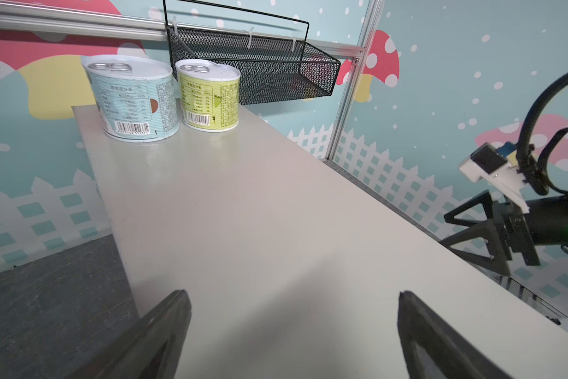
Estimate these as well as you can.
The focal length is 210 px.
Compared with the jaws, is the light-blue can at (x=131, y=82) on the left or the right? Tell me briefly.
For the light-blue can at (x=131, y=82), it's left.

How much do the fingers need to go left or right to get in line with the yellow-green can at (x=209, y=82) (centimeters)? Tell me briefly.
Estimate: 9.0 cm left.

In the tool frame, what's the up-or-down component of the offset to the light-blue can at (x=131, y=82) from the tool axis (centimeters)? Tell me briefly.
That's 7.8 cm up, gripper frame.

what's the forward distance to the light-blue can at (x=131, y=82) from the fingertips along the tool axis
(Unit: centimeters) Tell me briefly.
Close to 15.4 cm.

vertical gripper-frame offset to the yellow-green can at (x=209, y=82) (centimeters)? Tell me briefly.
Move 7.5 cm up.

